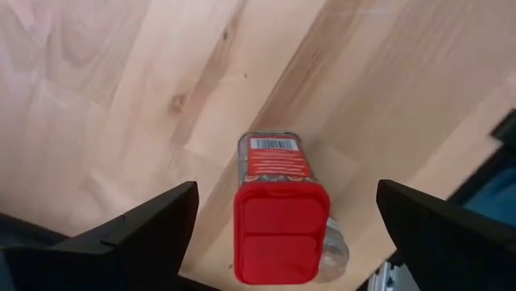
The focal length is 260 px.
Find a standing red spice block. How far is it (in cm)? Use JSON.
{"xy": [280, 222], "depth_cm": 12.7}
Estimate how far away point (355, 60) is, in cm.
17.6
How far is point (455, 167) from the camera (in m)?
0.215
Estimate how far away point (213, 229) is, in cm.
23.1
